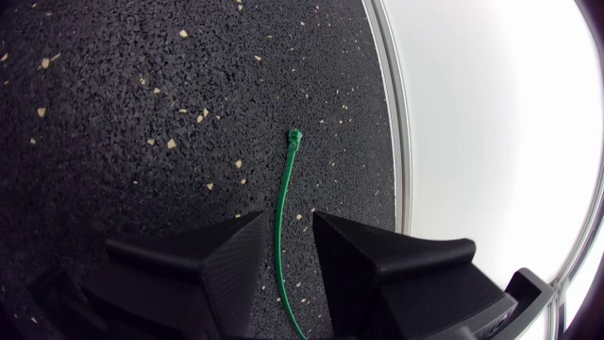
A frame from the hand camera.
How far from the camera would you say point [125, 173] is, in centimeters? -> approximately 7.3 centimeters
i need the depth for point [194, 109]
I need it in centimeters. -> approximately 10.0 centimeters
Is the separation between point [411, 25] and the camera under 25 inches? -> yes
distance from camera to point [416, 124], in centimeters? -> approximately 46.0 centimeters
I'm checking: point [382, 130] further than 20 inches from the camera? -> no
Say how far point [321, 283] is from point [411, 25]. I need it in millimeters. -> approximately 531 millimeters
